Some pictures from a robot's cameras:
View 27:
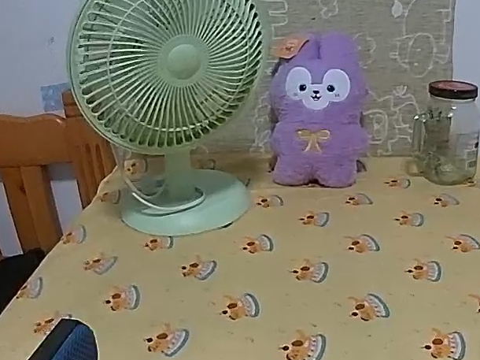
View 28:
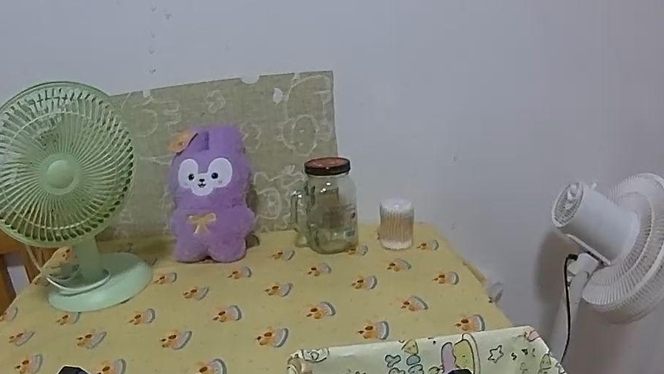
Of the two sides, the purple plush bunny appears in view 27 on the right.
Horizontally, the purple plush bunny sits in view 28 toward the left.
